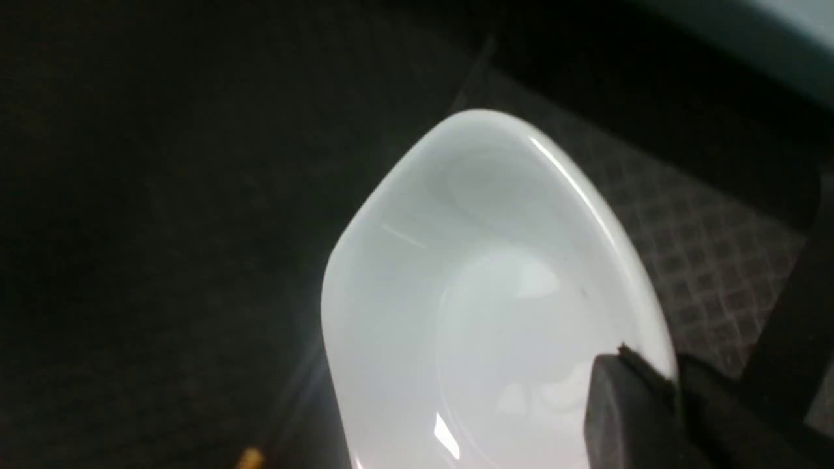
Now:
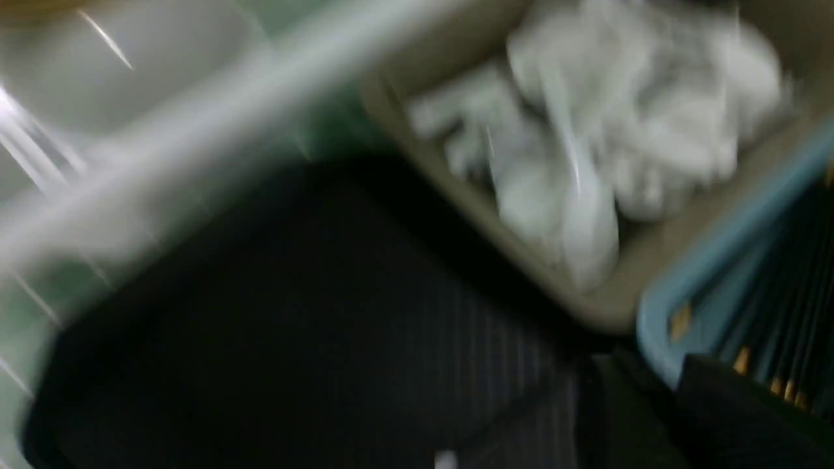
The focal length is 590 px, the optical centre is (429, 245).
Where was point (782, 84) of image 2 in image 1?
out of view
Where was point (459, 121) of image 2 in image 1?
out of view
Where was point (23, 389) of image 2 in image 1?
out of view
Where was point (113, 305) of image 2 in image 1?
out of view
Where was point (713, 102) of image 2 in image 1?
out of view
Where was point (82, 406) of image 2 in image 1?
out of view
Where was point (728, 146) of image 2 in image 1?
out of view
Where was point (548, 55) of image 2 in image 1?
out of view
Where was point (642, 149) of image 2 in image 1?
out of view
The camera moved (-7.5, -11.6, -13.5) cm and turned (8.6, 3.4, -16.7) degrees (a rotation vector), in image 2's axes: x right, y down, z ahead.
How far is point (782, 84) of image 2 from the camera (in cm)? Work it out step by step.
Match in image 1: out of view, so can't triangulate
Depth by eye ≈ 40.0 cm
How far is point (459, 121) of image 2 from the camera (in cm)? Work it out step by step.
Match in image 1: out of view, so can't triangulate
Depth by eye ≈ 38.8 cm
